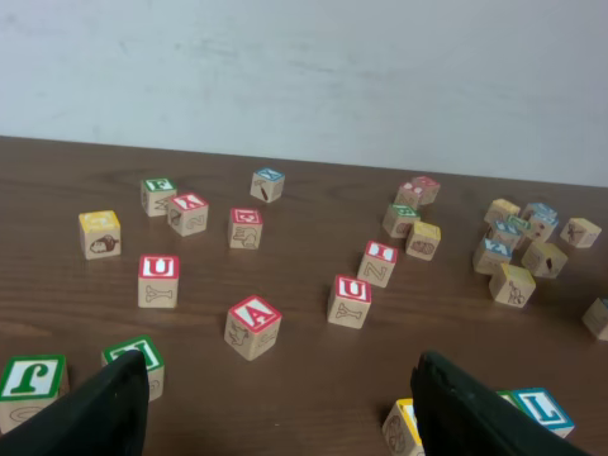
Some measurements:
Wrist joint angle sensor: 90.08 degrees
Which object, the spot at pixel (498, 151) or the spot at pixel (393, 219), has more distance to the camera? Answer: Of the spot at pixel (498, 151) and the spot at pixel (393, 219), the one sitting further away is the spot at pixel (498, 151).
Find the distance between the spot at pixel (0, 316) and the camera. No need to be exact. Answer: From the lens, the spot at pixel (0, 316) is about 28 cm away.
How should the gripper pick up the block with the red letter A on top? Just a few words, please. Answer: Grip opposite sides gently, then lift.
Say the depth of the spot at pixel (422, 416). No need to be exact. Answer: The z-distance from the camera to the spot at pixel (422, 416) is 9 cm.
Depth check: which is nearer the camera, the spot at pixel (251, 293) or the yellow cube seen at (404, 424)? Answer: Depth-wise, of the spot at pixel (251, 293) and the yellow cube seen at (404, 424), the nearer is the yellow cube seen at (404, 424).
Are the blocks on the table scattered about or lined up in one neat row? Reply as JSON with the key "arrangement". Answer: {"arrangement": "scattered"}
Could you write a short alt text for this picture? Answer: Wooden alphabet blocks with colorful letters lie spread across a dark brown tabletop in front of a pale wall.
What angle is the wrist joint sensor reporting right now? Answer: The wrist joint sensor is reporting 90.08 degrees.
